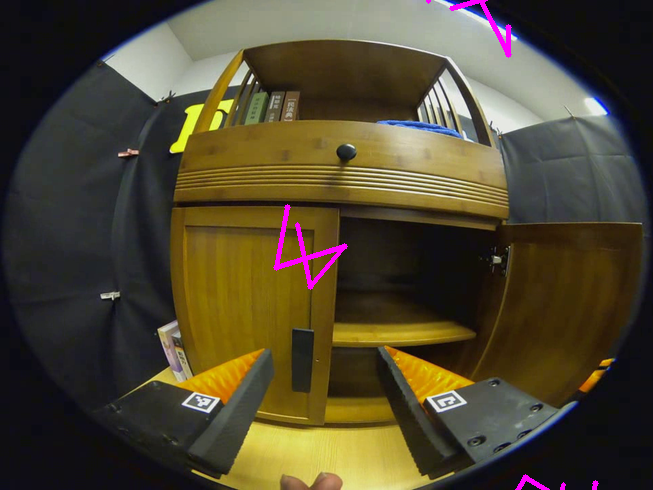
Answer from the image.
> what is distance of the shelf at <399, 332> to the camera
332 mm.
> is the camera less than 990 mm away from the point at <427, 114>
Yes.
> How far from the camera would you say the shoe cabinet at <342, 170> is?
280 mm.
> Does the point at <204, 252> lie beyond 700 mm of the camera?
No.
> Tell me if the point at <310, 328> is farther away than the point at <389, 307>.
No.
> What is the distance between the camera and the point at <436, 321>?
367 mm.
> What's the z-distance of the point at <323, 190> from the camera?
282 mm.
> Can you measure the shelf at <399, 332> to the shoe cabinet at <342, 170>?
309 mm.
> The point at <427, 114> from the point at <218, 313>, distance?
827 mm.
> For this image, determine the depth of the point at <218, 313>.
307 mm.
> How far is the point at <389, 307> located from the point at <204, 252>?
410 mm.
